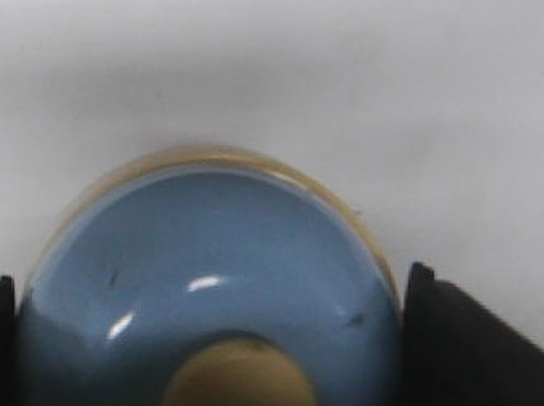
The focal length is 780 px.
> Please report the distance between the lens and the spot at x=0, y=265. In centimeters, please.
18.0
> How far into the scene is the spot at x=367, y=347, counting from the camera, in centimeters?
10.4
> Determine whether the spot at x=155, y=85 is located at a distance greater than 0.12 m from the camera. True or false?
true
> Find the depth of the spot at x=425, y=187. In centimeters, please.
20.2
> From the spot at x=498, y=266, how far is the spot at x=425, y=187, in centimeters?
2.8
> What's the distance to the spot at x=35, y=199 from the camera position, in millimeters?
181
